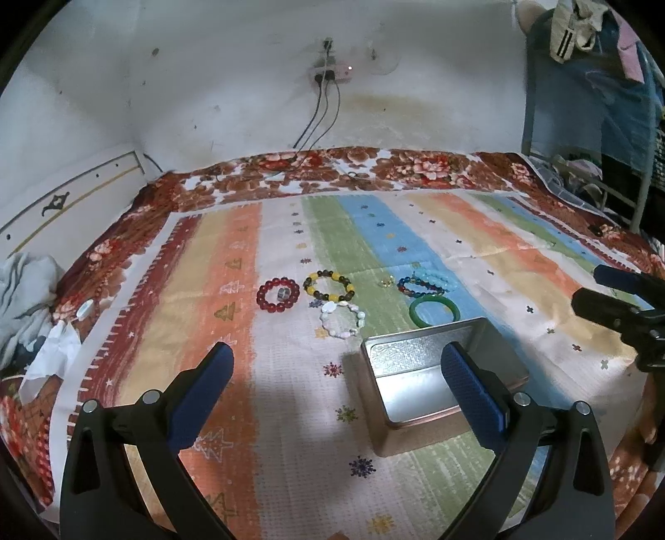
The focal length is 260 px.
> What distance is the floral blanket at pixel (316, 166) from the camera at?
99.5 centimeters.
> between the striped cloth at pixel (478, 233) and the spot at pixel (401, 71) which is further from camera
The spot at pixel (401, 71).
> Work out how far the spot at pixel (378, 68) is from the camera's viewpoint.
87.5 centimeters.
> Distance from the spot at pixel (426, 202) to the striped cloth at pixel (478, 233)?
22.7 centimeters.
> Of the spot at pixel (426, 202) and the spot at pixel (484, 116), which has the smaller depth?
The spot at pixel (426, 202).
